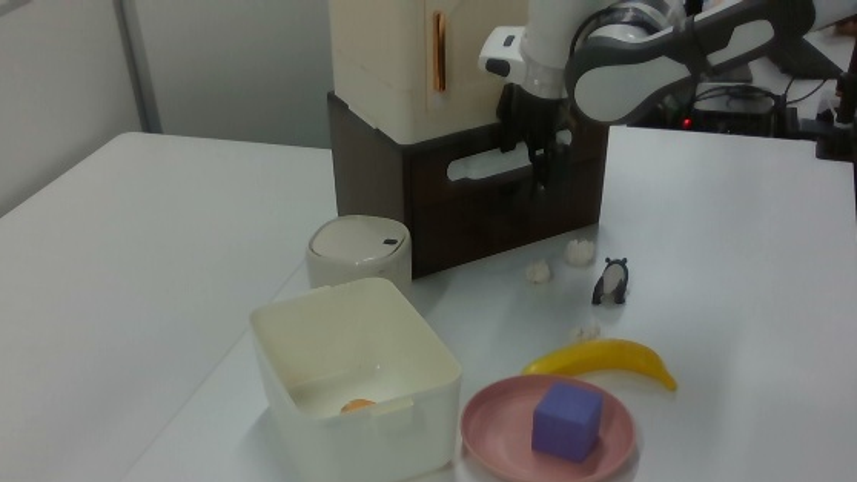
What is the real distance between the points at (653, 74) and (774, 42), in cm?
11.7
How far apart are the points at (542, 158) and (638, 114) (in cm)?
23.3
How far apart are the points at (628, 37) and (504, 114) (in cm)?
32.3
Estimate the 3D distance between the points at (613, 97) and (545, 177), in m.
0.238
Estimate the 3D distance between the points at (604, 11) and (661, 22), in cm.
6.9
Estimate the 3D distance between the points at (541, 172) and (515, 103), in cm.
10.2
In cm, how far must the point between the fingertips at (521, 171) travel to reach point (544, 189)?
5.8
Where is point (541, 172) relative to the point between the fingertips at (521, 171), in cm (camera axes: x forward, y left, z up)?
-6.9, -1.5, -1.7
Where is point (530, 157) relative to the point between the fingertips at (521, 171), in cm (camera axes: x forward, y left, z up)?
-7.3, 0.0, 0.3
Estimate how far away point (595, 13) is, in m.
1.049
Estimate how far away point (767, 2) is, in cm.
88.5
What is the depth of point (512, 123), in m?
1.264
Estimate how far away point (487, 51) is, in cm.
115.1
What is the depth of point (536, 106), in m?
1.171
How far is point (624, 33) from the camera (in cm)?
99.5
